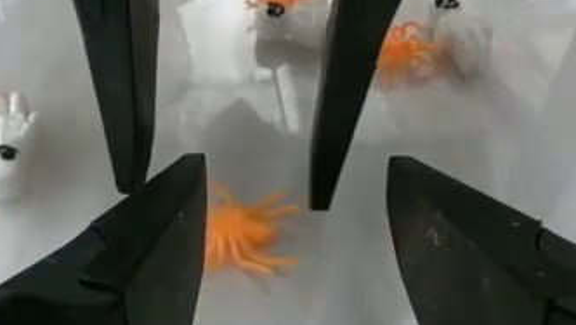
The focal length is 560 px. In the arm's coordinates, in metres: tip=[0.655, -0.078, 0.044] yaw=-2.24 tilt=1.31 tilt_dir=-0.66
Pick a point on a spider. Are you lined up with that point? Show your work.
Spider: at (240, 225)
Spot straight below the gripper: (294, 281)
Offset right in the picture ≈ -0.012 m
Offset up in the picture ≈ 0.015 m
Picture right, in the arm's axes = (cos(yaw), sin(yaw)) = (cos(-2.24), sin(-2.24)) = (-0.620, -0.784)
Picture up, in the arm's axes = (-sin(yaw), cos(yaw)) = (0.784, -0.620)
Move = offset right × picture right + offset up × picture up = -0.012 × (-0.620, -0.784) + 0.015 × (0.784, -0.620) = (0.019, 0.000) m
Goal = tip + move = (0.655, -0.078) + (0.019, 0.000) = (0.674, -0.078) m
Distance to move = √(0.019² + 0.000²) = 0.019 m
Lined up (within 0.02 m)? 0.019 < 0.02, so yes
